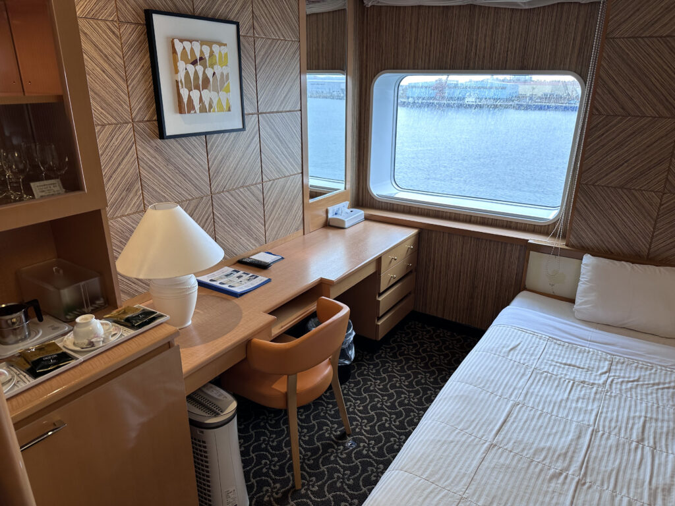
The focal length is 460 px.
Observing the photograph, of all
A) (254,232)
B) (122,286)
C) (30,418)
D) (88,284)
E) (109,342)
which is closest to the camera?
(30,418)

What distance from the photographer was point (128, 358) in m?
1.41

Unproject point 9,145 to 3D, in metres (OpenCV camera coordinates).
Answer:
(-1.02, -0.33, 1.42)

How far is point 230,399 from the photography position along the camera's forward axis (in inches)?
74.7

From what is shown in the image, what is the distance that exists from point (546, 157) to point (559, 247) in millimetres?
675

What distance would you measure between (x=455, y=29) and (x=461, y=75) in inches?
12.3

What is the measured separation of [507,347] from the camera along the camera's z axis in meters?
2.30

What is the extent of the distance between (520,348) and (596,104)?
145 cm

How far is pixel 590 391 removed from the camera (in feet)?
6.56

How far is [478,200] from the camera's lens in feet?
11.6

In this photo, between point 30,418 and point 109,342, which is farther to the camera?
point 109,342

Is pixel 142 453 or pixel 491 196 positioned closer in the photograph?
pixel 142 453

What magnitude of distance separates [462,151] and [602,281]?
1.40 metres

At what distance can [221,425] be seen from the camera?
1.80m

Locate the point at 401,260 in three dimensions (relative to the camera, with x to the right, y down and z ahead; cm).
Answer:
(45, 5, 321)

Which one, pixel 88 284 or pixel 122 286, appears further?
pixel 122 286

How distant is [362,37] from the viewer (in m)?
3.41

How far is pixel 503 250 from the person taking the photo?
10.2ft

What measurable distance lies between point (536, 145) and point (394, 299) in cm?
144

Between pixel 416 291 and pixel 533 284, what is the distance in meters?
0.89

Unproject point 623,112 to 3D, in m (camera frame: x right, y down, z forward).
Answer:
(1.57, -0.77, 2.50)

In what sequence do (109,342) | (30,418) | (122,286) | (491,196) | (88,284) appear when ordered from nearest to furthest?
(30,418), (109,342), (88,284), (122,286), (491,196)

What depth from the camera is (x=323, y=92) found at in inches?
130
